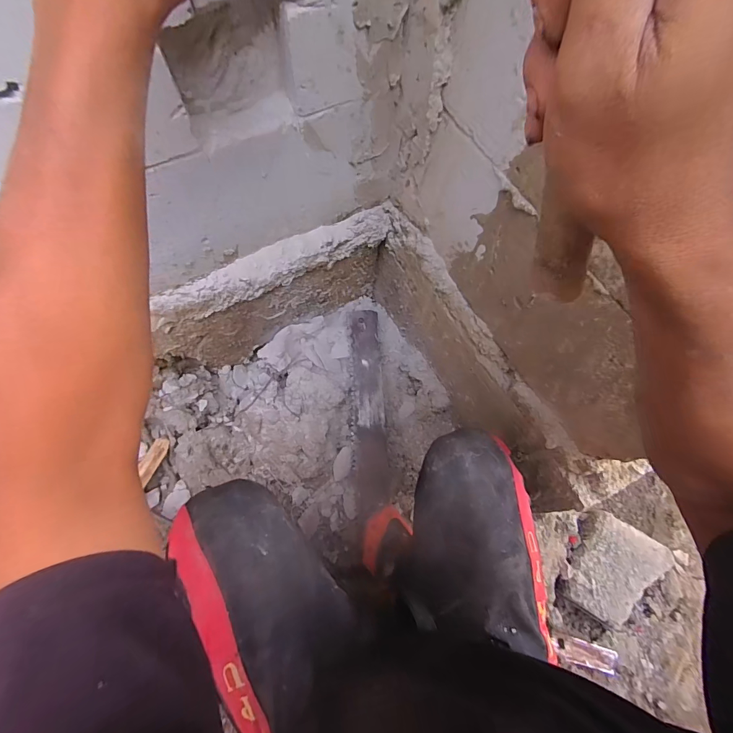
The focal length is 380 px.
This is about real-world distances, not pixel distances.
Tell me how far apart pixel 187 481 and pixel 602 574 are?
82.9 centimetres

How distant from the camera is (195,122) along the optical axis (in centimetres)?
42.8

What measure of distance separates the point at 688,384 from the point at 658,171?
0.123 meters

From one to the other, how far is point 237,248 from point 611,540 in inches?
35.59

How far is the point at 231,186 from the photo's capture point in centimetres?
48.2

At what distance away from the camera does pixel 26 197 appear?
17.4cm

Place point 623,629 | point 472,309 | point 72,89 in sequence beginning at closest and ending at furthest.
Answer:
point 72,89, point 472,309, point 623,629

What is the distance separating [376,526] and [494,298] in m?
0.474

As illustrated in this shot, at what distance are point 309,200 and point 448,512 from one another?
472 mm

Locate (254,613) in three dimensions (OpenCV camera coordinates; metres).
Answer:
(-0.113, 0.248, 0.379)

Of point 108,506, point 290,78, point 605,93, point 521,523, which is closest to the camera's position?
point 605,93

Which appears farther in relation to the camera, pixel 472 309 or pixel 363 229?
pixel 363 229

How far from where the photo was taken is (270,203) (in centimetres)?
53.0

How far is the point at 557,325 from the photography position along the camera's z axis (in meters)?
0.433

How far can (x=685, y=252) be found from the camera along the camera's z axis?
0.143 metres

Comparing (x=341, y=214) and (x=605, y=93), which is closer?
(x=605, y=93)

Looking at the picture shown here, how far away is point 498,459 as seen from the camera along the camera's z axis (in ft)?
1.513

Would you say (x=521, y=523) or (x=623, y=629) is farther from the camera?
(x=623, y=629)

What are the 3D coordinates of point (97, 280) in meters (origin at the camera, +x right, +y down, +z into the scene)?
(-0.135, -0.043, 0.190)

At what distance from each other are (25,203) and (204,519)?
0.322 meters

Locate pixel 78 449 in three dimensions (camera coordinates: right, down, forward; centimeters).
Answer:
(-14.9, 4.3, 19.6)

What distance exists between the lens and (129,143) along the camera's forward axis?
18.7 cm

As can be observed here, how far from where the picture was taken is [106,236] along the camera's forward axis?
7.44 inches
